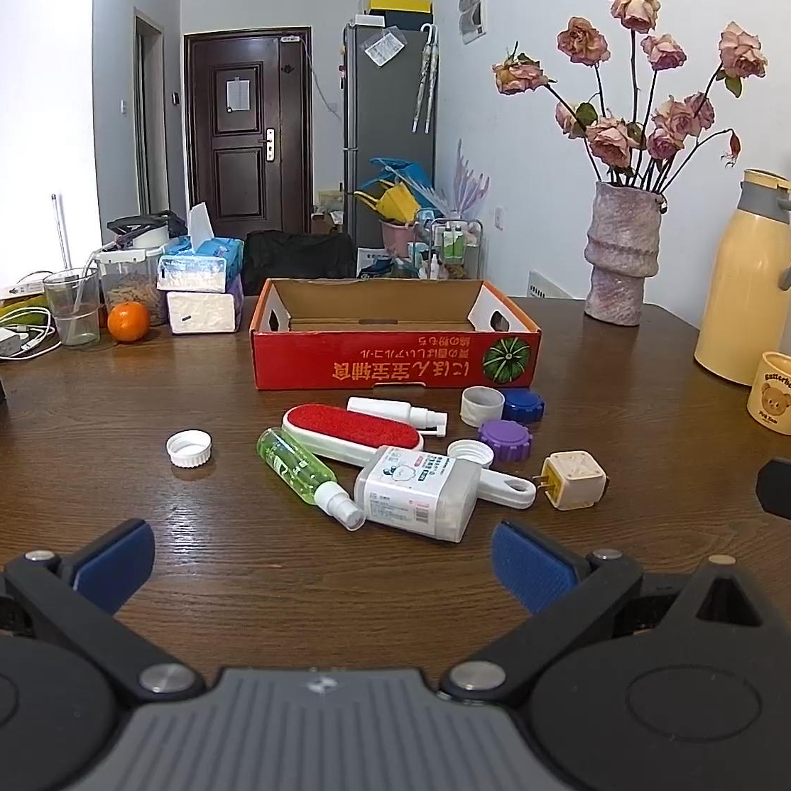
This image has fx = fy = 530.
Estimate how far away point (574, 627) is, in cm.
6.9
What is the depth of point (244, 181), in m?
4.699
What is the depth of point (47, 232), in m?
2.700
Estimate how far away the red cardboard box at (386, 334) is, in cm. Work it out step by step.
Real span ~ 32.4 cm
Edges: (251, 334), (540, 334)
Span in pixels = 540 - 251 = 289 px
Depth = focal length * real span / span in pixels = 530 * 32.4 / 289 = 59.4 cm
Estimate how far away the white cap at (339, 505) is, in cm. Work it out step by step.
Real span ~ 4.4 cm
Edges: (318, 486), (362, 525)
Span in pixels = sqrt((362 - 318)**2 + (525 - 486)**2) = 59 px
Depth = focal length * real span / span in pixels = 530 * 4.4 / 59 = 39.5 cm
